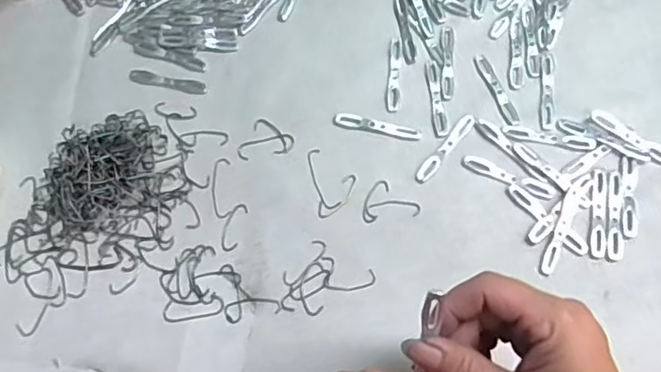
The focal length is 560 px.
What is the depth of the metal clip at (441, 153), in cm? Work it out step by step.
Edges: (473, 116), (417, 181)
Real size ≈ 6.6 cm
Size in the image = √((473 − 417)² + (181 − 116)²) = 86 px
Distance = focal length × real size ÷ size in the image = 560 × 6.6 ÷ 86 = 43.0 cm
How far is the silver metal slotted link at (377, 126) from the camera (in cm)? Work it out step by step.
Edges: (333, 118), (421, 135)
Real size ≈ 7.1 cm
Size in the image = √((421 − 333)² + (135 − 118)²) = 90 px
Distance = focal length × real size ÷ size in the image = 560 × 7.1 ÷ 90 = 44.2 cm
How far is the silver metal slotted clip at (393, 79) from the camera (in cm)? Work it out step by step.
Edges: (393, 37), (392, 112)
Real size ≈ 6.1 cm
Size in the image = √((393 − 392)² + (112 − 37)²) = 75 px
Distance = focal length × real size ÷ size in the image = 560 × 6.1 ÷ 75 = 45.5 cm
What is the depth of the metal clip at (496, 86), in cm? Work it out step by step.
Edges: (478, 55), (515, 125)
Real size ≈ 6.3 cm
Size in the image = √((515 − 478)² + (125 − 55)²) = 79 px
Distance = focal length × real size ÷ size in the image = 560 × 6.3 ÷ 79 = 44.7 cm
